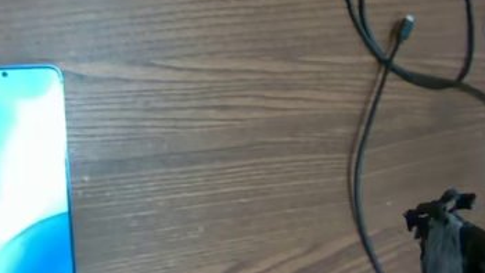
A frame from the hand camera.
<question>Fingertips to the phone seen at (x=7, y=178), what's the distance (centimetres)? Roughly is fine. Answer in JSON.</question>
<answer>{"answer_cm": 23}</answer>
